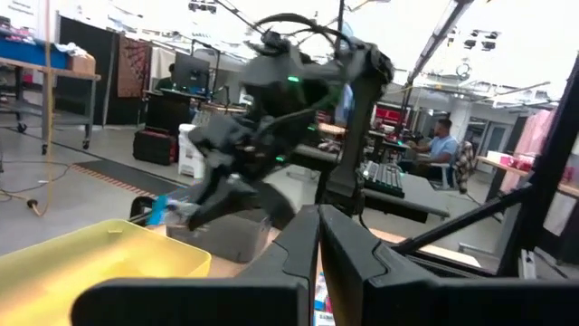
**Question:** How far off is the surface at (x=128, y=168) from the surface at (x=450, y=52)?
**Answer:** 461.4 cm

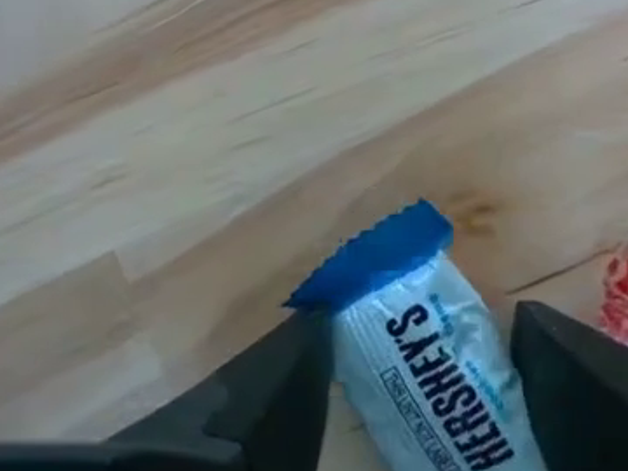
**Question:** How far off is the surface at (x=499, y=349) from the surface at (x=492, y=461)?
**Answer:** 1.9 cm

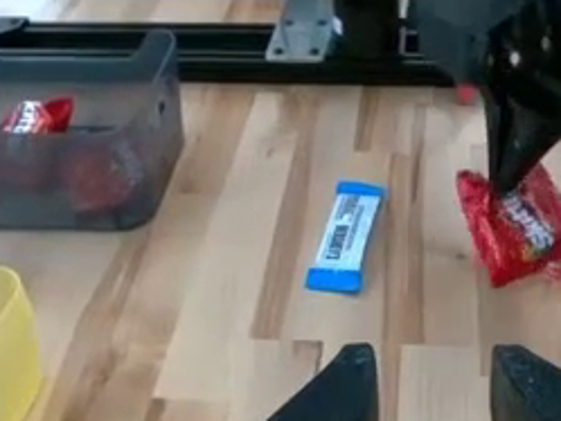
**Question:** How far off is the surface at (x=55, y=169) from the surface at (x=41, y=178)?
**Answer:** 1.3 cm

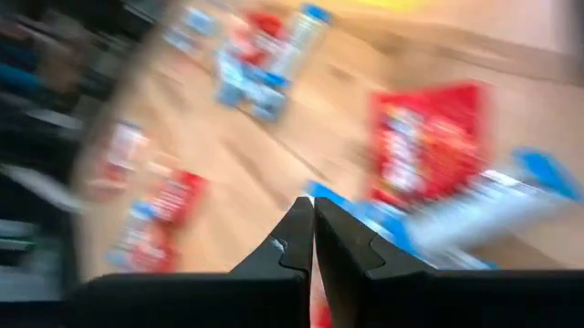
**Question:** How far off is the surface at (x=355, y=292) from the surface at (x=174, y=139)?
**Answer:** 31.6 cm

